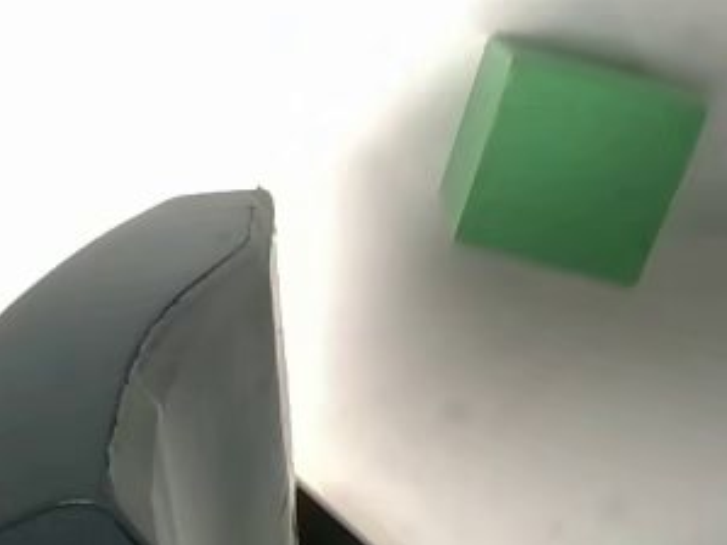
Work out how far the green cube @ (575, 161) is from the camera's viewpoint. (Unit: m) around 0.197 m
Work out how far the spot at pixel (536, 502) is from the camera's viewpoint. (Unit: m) around 0.271 m
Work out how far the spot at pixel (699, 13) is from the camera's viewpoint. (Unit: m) around 0.226 m
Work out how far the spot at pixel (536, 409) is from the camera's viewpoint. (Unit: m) around 0.261 m
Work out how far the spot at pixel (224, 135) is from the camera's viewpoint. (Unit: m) around 0.235 m
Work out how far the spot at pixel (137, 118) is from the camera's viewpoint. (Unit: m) around 0.233 m
